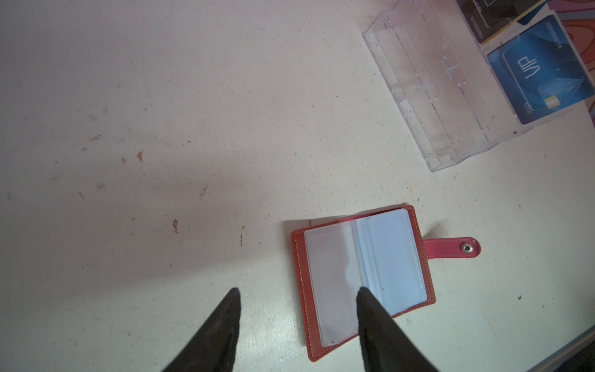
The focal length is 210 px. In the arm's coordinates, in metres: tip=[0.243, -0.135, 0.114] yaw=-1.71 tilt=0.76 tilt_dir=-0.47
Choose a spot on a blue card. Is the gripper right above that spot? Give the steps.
Blue card: at (544, 67)
Where the gripper would land: (263, 270)
Offset right in the image ≈ 0.274 m
Offset up in the image ≈ 0.190 m
Image right, in the arm's axes = (cos(yaw), sin(yaw)) = (cos(-1.71), sin(-1.71)) = (-0.139, -0.990)
Image up, in the arm's axes = (-sin(yaw), cos(yaw)) = (0.990, -0.139)
Move = offset right · image right + offset up · image up = 0.274 · (-0.139, -0.990) + 0.190 · (0.990, -0.139) = (0.150, -0.298) m
Target = tip + move = (0.243, -0.135) + (0.150, -0.298) = (0.393, -0.433) m
Length of the move = √(0.150² + (-0.298)²) = 0.334 m
Lined up (within 0.02 m)? 0.334 ≥ 0.02, so no
